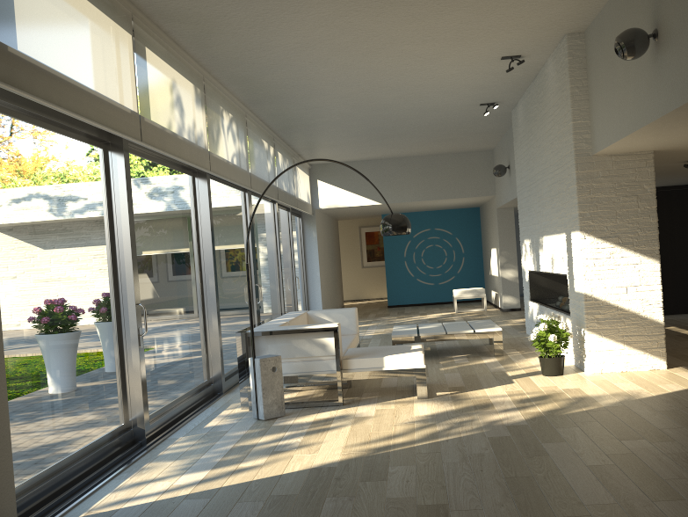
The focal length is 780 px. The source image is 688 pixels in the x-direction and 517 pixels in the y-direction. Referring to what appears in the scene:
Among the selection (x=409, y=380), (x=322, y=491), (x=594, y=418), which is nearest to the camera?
(x=322, y=491)

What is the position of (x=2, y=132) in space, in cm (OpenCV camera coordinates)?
(-177, -65, 407)

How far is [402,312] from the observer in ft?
53.9

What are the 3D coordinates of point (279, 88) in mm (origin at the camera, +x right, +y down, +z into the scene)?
(-681, -1807, 8341)

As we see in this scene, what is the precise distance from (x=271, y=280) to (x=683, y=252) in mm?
6254

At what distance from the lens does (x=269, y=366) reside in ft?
19.5

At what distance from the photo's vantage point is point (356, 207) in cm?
1512

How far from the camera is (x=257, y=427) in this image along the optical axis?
5.68 metres

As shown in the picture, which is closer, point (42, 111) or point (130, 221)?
point (42, 111)

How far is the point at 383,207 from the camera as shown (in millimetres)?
15962

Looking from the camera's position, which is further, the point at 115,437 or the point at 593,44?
the point at 593,44

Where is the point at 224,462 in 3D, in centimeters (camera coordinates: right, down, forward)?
(-73, 124, 473)

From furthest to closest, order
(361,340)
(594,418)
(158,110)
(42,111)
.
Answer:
(361,340) → (158,110) → (594,418) → (42,111)

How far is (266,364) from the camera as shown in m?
5.94

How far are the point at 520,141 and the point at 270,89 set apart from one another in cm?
350

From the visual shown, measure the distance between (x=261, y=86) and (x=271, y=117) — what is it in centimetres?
173

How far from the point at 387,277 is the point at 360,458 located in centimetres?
1372

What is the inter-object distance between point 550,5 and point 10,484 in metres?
5.07

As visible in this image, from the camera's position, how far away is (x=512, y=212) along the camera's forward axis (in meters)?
14.6

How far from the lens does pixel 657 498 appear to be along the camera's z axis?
347 centimetres

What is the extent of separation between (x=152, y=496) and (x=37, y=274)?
137cm

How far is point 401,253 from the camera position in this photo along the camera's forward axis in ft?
59.8
